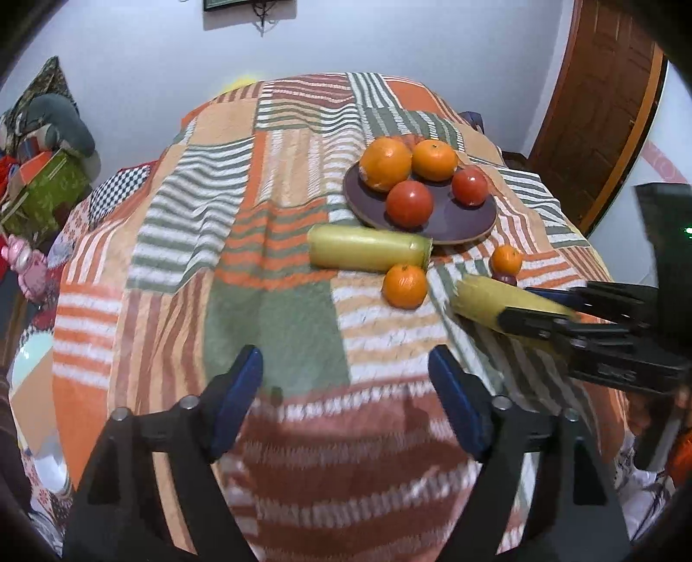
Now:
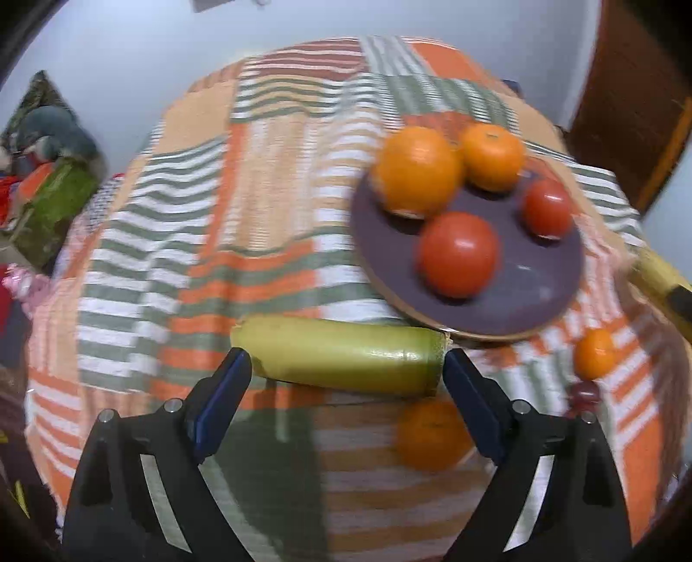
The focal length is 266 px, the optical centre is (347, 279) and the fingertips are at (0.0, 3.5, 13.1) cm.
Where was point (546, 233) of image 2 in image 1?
[468, 201]
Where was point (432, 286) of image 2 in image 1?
[395, 219]
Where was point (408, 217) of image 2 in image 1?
[381, 190]
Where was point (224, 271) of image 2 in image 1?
[265, 213]
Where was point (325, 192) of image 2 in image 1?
[328, 175]
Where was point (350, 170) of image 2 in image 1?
[344, 164]
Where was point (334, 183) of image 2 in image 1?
[334, 171]
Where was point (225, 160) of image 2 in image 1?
[252, 153]
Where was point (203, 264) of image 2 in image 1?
[245, 212]
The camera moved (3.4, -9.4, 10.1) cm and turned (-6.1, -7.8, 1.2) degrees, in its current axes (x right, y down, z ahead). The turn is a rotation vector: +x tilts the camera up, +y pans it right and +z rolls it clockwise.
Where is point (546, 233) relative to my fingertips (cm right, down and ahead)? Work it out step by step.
Same point in image 1: (468, 201)
Lens distortion: too large to triangulate
Depth by eye ≈ 15.4 cm
Right of the camera ≈ 14.7 cm
Down from the camera ≈ -3.4 cm
From the fingertips = (right, down, depth) − fingertips = (14.7, -3.4, 15.4) − (0.0, 3.5, 13.1) = (14.7, -6.9, 2.3) cm
Would closing now pinch that exact spot? no
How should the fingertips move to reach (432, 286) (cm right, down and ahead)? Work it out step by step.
Same point in image 1: (395, 219)
Lens distortion: small
Without the rotation = (395, 219) rotated by (6.1, 7.8, -1.2) degrees = (434, 184)
Disparity in y = 184 − 286 = -102 px
Pixels from centre = 184 − 279 = -95 px
Depth = (focal length × move down − pixels from centre × move ahead) / disparity = (266 × (-9.4) − (-95) × 10.1) / (-102) = (-2500.4 − (-959.5)) / (-102) = -1540.9 / (-102) = 15.1 cm
Right of the camera ≈ 5.0 cm
Down from the camera ≈ 0.5 cm
From the fingertips = (right, down, depth) − fingertips = (5.0, 0.5, 15.1) − (0.0, 3.5, 13.1) = (5.0, -3.0, 2.0) cm
Would closing now pinch that exact spot? no
